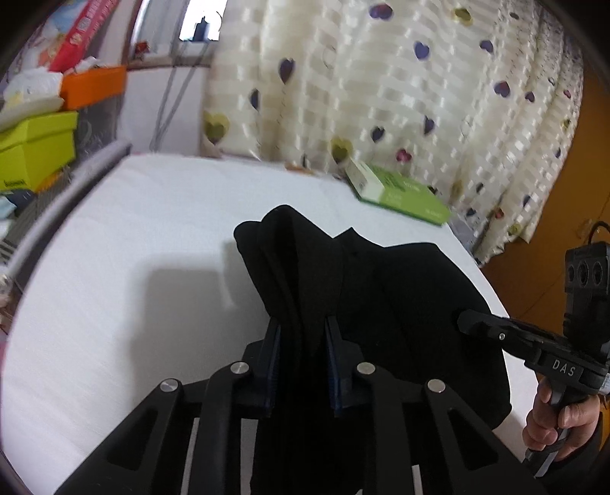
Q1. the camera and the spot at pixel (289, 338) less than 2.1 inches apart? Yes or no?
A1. no

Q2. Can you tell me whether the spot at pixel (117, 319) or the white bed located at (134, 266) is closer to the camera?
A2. spot at pixel (117, 319)

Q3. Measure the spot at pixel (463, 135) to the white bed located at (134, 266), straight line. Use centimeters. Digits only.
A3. 81.8

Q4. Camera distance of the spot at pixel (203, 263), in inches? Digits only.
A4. 8.9

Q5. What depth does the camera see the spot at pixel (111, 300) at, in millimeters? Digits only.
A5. 160

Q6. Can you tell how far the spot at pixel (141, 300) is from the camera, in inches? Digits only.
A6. 6.8

